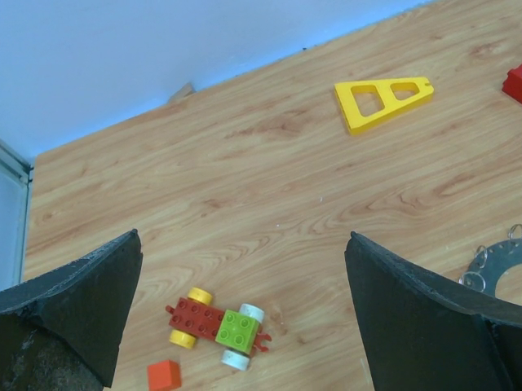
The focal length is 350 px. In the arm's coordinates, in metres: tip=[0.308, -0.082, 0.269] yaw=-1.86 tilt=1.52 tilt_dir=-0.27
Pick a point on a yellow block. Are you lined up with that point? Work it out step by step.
Yellow block: pixel (383, 87)
Where the gripper would land if lowered straight down: (307, 361)
Gap right in the image ≈ 0.146 m
Gap up in the image ≈ 0.353 m
Image right, in the arm's axes = (cos(yaw), sin(yaw)) = (cos(-1.86), sin(-1.86)) = (-0.285, -0.958)
Image up, in the arm's axes = (-sin(yaw), cos(yaw)) = (0.958, -0.285)
Move = gap right · image right + gap up · image up = 0.146 · (-0.285, -0.958) + 0.353 · (0.958, -0.285) = (0.297, -0.240) m
Goal = tip + move = (0.308, -0.082) + (0.297, -0.240) = (0.605, -0.322) m
Distance to move = √(0.297² + (-0.240)²) = 0.382 m
Lined up (within 0.02 m)? 0.382 ≥ 0.02, so no
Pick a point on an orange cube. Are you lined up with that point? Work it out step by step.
Orange cube: pixel (162, 371)
Where the gripper would land if lowered straight down: (307, 361)
Gap right in the image ≈ -0.145 m
Gap up in the image ≈ -0.008 m
Image right, in the arm's axes = (cos(yaw), sin(yaw)) = (cos(-1.86), sin(-1.86)) = (-0.285, -0.958)
Image up, in the arm's axes = (-sin(yaw), cos(yaw)) = (0.958, -0.285)
Move = gap right · image right + gap up · image up = -0.145 · (-0.285, -0.958) + (-0.008) · (0.958, -0.285) = (0.034, 0.141) m
Goal = tip + move = (0.308, -0.082) + (0.034, 0.141) = (0.342, 0.059) m
Distance to move = √(0.034² + 0.141²) = 0.145 m
Lined up (within 0.02 m)? 0.145 ≥ 0.02, so no
